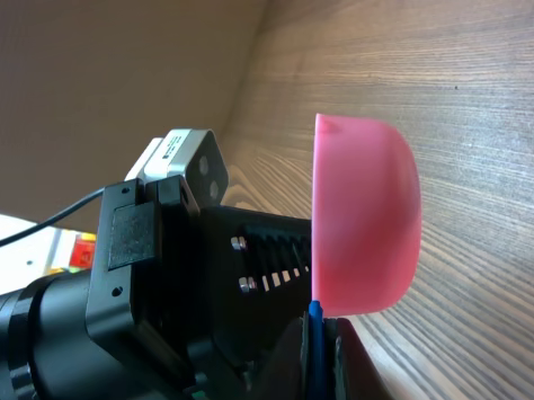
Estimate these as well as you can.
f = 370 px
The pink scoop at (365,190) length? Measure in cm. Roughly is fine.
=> 7 cm
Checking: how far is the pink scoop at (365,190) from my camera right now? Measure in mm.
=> 112 mm
